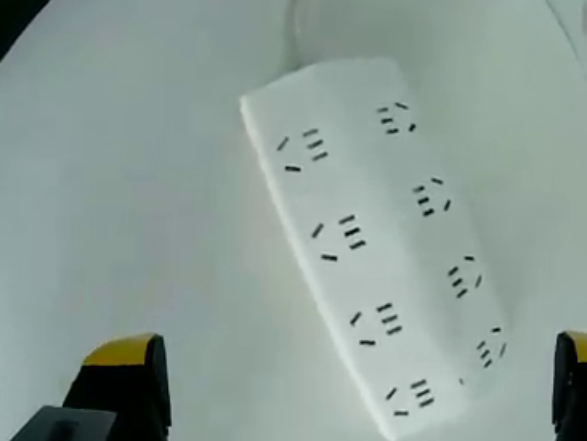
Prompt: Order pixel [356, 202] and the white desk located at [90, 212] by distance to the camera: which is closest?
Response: Pixel [356, 202].

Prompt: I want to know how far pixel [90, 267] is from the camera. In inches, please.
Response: ~6.9in.

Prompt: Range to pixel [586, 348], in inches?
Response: ~2.7in.

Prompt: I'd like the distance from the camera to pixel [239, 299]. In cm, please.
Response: ~17.6cm.

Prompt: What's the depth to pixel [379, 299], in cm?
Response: ~15.0cm.

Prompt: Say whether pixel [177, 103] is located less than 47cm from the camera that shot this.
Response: Yes.

